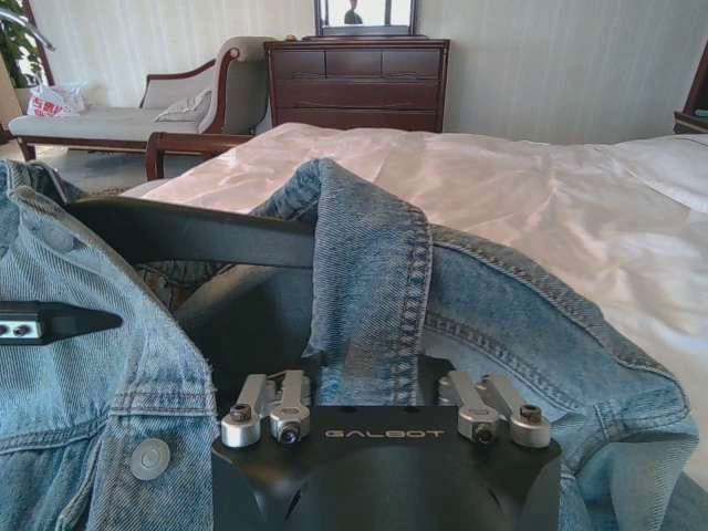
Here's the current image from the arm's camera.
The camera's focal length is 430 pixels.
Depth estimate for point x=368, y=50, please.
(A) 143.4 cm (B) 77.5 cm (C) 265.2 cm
C
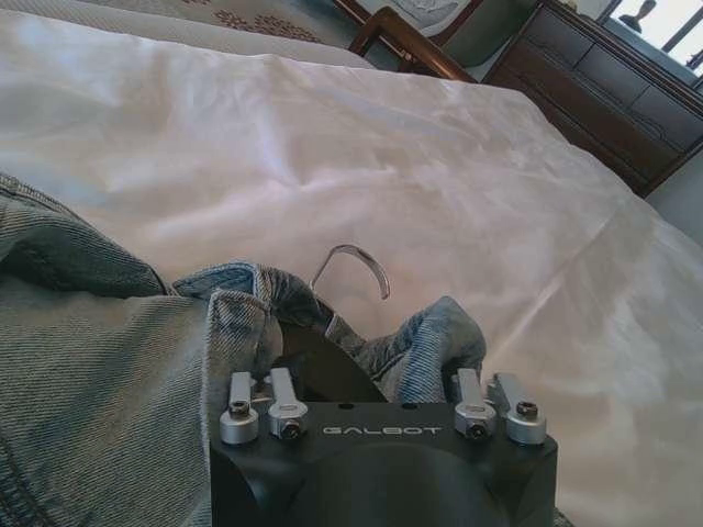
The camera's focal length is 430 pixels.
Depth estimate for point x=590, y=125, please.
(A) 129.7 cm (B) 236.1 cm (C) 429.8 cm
B
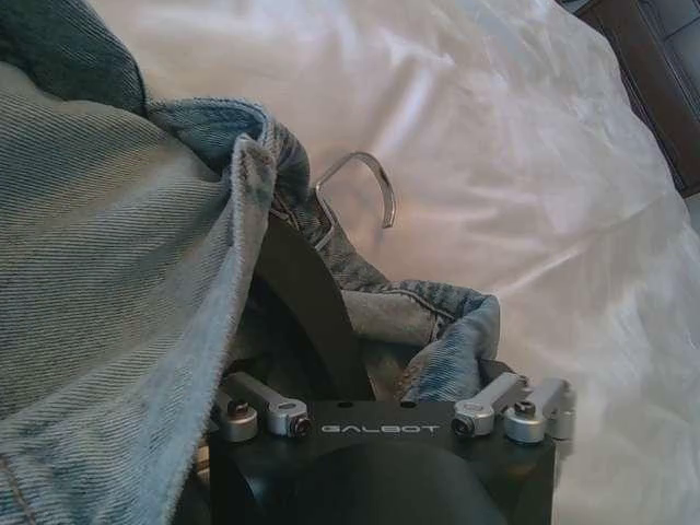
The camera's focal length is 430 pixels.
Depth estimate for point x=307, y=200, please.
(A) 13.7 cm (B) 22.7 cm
B
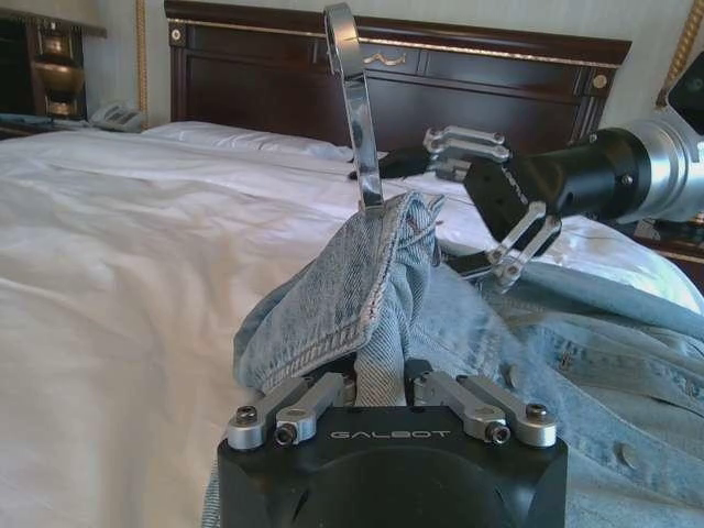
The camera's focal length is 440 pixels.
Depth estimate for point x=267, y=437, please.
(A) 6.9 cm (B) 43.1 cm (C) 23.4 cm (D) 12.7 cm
D
